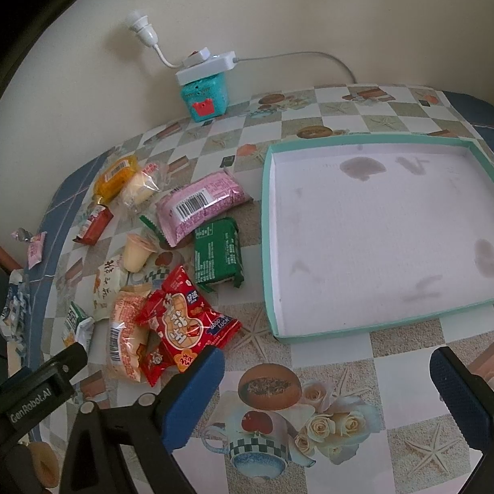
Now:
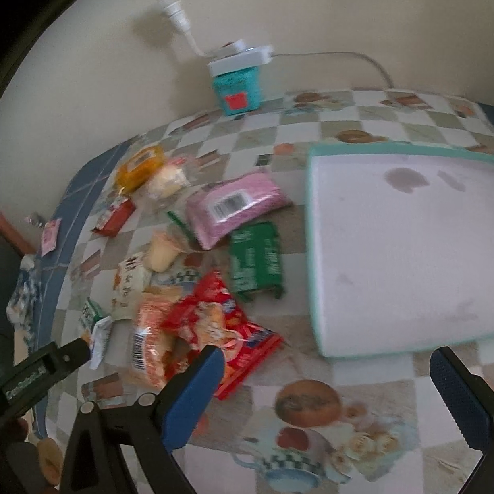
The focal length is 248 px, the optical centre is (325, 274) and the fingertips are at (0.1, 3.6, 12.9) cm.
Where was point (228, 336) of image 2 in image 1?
[191, 324]
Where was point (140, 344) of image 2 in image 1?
[116, 337]
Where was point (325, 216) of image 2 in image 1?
[281, 208]
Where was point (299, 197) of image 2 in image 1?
[258, 193]
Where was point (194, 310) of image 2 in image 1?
[162, 303]
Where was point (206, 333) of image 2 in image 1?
[171, 321]
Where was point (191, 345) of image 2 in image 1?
[159, 333]
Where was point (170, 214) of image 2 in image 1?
[142, 219]
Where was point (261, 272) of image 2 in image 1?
[220, 263]
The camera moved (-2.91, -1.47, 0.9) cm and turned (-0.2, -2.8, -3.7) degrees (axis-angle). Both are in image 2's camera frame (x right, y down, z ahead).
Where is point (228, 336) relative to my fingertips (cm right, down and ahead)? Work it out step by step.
Same point in image 1: (191, 324)
Lens distortion: too large to triangulate
Depth ≈ 17.5 cm
Right of the camera ≈ -7.3 cm
Down from the camera ≈ 4.7 cm
Offset = (right, down, depth) − fingertips = (-7.3, 4.7, 17.5) − (0.1, 3.6, 12.9) = (-7.4, 1.1, 4.6) cm
Would closing now pinch that exact spot? no
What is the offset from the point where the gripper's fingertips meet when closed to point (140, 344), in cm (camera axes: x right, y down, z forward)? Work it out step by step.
Same point in image 1: (116, 337)
Lens distortion: too large to triangulate
Depth ≈ 16.3 cm
Right of the camera ≈ -15.8 cm
Down from the camera ≈ 6.0 cm
Offset = (right, down, depth) − fingertips = (-15.8, 6.0, 16.3) − (0.1, 3.6, 12.9) = (-15.9, 2.4, 3.4) cm
Would closing now pinch that exact spot? no
